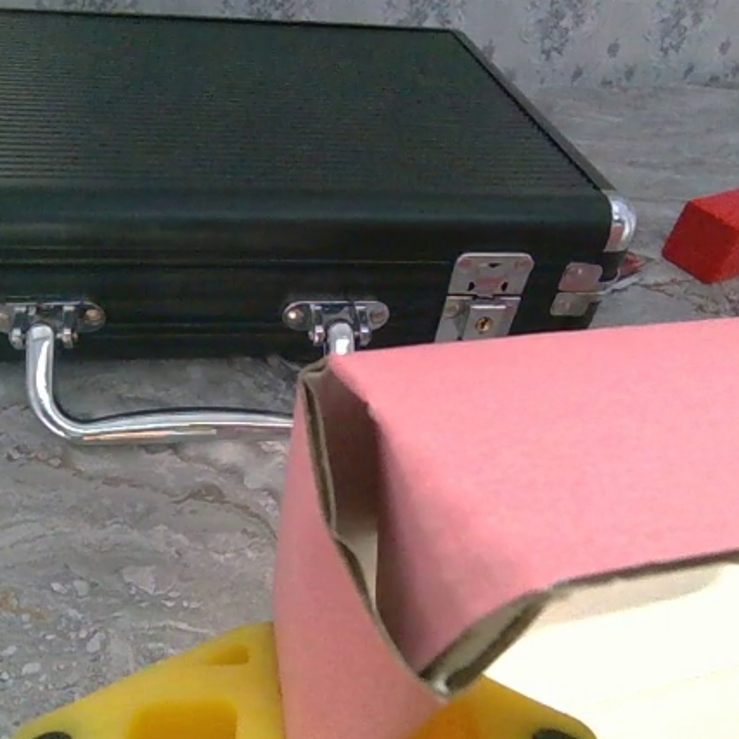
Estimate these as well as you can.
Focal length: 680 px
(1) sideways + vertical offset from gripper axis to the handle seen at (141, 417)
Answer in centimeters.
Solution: You'd move 4.9 centimetres to the left and 2.3 centimetres down.
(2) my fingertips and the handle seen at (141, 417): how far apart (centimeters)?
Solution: The handle seen at (141, 417) is 13.3 centimetres away.
